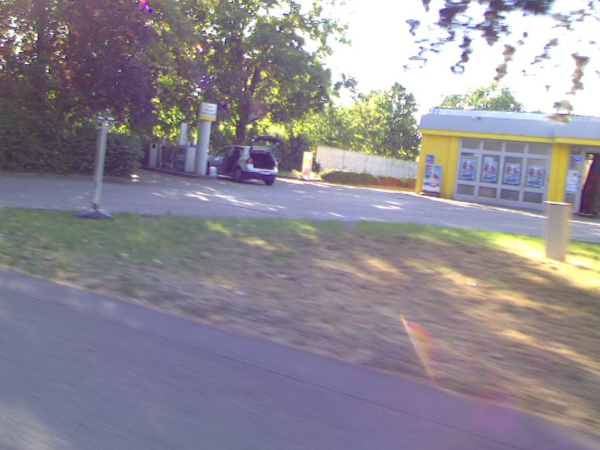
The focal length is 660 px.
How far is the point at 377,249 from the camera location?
407 inches

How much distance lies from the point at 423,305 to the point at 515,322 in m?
0.94

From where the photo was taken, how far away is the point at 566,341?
624 centimetres

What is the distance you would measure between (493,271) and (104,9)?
45.2ft

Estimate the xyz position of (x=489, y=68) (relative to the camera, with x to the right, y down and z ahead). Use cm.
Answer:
(313, -250, 1092)

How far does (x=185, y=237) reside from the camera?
10138 millimetres

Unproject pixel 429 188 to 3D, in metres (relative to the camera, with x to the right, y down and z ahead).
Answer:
(6.34, -1.77, 32.78)

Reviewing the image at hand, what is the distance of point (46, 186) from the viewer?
17.6 m

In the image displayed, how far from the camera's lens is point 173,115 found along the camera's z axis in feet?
111

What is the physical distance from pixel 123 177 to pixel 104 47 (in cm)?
379

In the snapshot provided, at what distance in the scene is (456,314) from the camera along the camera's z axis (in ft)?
22.7

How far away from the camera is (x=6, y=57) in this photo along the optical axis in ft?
58.3

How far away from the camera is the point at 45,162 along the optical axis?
18.9 meters

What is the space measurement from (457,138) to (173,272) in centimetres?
2681

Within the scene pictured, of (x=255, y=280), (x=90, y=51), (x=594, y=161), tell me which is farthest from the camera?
(x=594, y=161)

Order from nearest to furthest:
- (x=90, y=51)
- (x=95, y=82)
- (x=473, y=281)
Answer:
(x=473, y=281), (x=95, y=82), (x=90, y=51)

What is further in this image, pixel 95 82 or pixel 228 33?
pixel 228 33

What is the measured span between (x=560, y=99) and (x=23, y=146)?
46.7 feet

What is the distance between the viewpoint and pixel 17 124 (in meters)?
18.3

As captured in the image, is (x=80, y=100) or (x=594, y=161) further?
(x=594, y=161)

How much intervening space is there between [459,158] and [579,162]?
536 centimetres

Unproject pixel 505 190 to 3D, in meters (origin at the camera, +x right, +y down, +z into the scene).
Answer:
(9.56, -1.56, 31.33)

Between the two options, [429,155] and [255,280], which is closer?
[255,280]
